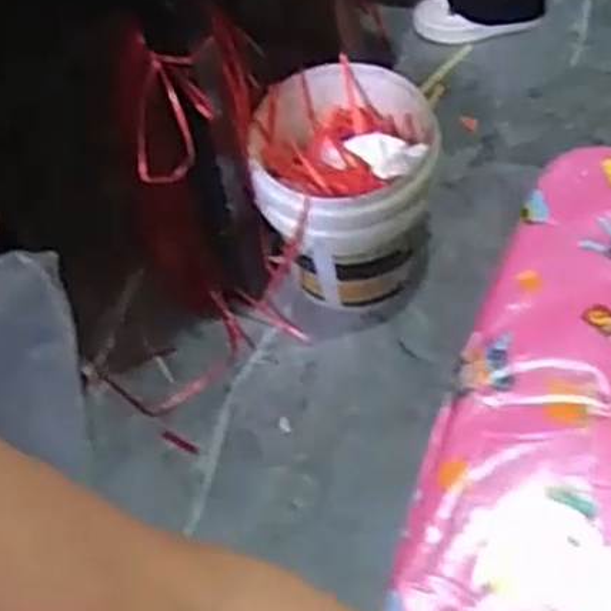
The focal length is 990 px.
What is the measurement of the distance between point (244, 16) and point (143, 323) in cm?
52.7

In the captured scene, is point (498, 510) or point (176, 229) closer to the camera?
point (498, 510)

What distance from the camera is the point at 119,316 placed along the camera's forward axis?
1.484 meters

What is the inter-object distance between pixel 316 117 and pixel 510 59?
0.452m

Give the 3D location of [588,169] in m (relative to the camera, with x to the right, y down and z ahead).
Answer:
(0.172, -0.083, 0.587)

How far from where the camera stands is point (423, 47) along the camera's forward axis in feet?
5.501

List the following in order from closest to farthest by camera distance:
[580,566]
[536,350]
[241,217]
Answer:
[580,566] → [536,350] → [241,217]

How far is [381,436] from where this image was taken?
4.433 ft

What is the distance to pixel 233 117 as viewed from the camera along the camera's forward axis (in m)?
1.249

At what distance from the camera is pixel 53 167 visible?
147.5 centimetres

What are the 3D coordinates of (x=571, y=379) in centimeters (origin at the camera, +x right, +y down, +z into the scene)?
(13.8, 3.7, 51.3)

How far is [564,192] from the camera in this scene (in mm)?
584

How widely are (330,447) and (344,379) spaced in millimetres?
94

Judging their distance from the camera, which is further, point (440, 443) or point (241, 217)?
point (241, 217)

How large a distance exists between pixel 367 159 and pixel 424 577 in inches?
35.91

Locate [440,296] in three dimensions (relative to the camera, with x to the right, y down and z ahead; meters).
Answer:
(0.192, -0.015, 1.407)

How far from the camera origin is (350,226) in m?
1.229

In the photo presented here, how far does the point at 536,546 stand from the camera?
470mm

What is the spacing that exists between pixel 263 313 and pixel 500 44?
0.643m

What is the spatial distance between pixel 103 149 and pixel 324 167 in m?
0.345

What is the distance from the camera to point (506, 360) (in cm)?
52.6

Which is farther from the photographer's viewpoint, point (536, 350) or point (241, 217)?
point (241, 217)

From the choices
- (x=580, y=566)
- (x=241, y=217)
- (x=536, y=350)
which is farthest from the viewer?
(x=241, y=217)
